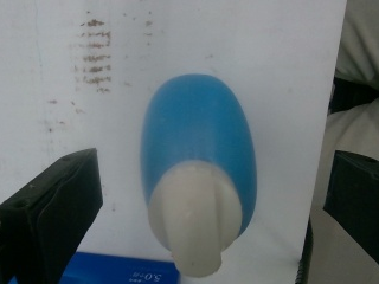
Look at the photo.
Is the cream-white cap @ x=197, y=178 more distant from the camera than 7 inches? No.
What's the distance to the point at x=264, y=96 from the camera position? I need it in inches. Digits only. 10.2
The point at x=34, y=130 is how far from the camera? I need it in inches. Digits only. 11.2
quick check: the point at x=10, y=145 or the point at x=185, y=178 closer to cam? point at x=185, y=178
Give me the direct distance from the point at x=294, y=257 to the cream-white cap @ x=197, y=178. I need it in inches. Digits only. 10.5
